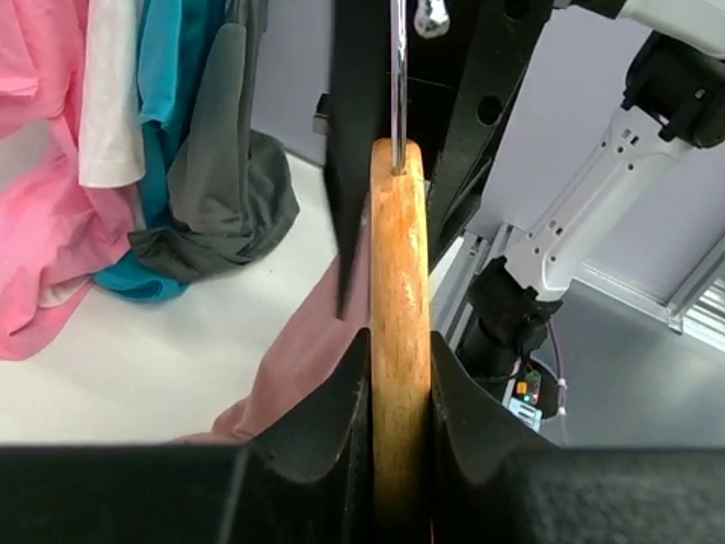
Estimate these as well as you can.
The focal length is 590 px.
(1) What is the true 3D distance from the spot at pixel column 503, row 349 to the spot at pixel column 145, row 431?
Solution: Approximately 35.9 cm.
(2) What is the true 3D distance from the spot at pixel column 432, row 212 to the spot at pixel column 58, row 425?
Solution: Approximately 45.3 cm.
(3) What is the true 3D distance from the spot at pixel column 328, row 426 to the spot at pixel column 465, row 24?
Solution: Approximately 14.3 cm.
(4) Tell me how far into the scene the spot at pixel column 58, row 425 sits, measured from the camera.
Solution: Estimated at 52.3 cm.
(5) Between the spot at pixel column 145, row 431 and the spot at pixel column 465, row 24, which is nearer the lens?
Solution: Looks like the spot at pixel column 465, row 24.
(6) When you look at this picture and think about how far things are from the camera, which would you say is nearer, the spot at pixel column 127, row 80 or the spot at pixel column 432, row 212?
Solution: The closer one is the spot at pixel column 432, row 212.
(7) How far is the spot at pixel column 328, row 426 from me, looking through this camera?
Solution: Depth: 8.7 cm.
